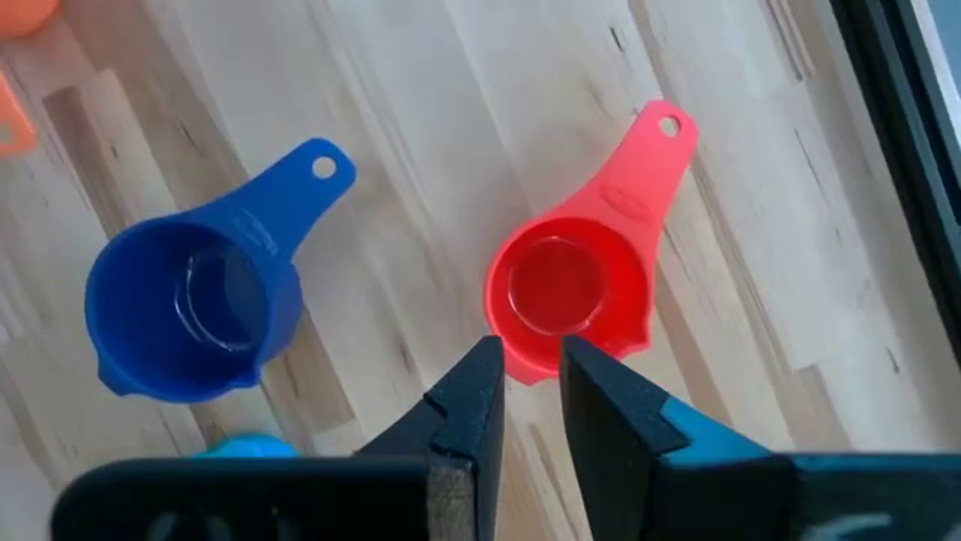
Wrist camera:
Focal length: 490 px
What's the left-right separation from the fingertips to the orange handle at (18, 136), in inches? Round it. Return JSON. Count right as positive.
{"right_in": -9}
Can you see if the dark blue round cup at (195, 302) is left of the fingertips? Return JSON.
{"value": true}
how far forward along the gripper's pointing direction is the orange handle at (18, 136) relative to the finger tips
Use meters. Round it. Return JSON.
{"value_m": 0.14}
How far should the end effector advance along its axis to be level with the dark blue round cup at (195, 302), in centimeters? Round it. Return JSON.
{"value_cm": 15}
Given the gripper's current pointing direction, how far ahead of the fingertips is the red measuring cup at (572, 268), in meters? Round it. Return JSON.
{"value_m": 0.15}
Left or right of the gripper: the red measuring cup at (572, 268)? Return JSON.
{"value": "right"}
